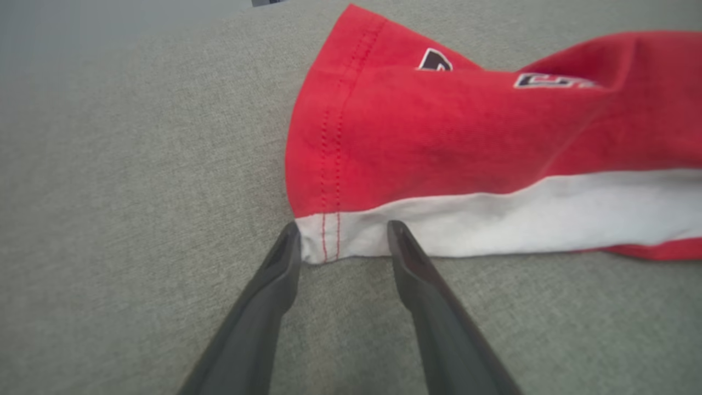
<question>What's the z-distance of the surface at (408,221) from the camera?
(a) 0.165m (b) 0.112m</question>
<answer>b</answer>
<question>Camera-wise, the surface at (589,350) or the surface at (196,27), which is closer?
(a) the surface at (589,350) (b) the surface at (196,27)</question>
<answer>a</answer>
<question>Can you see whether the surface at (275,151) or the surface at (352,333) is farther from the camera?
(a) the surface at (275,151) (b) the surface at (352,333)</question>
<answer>a</answer>
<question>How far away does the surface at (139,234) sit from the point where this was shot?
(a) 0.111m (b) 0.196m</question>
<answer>a</answer>
